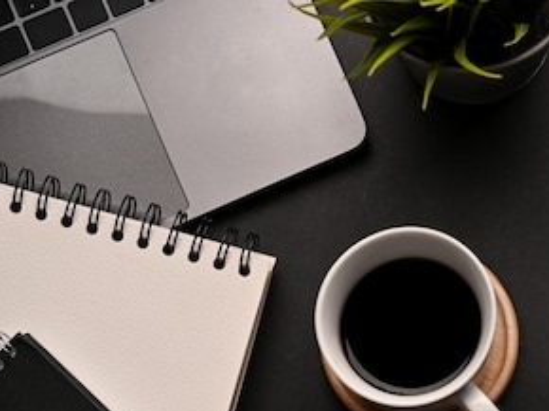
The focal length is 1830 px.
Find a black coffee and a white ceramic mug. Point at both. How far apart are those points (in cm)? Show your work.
Black coffee: at (409, 326), depth ≈ 84.7 cm
White ceramic mug: at (409, 250), depth ≈ 83.1 cm
Offset in the image plane ≈ 3.4 cm
Depth offset = 84.7 − 83.1 = 1.6 cm
Total distance = √(offset in the image plane² + depth offset²) = √(3.4² + 1.6²) = 3.8 cm
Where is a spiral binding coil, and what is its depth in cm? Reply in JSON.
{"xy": [120, 216], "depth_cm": 87.1}
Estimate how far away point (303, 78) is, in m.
0.874
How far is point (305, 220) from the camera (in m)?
0.889
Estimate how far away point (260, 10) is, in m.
0.874
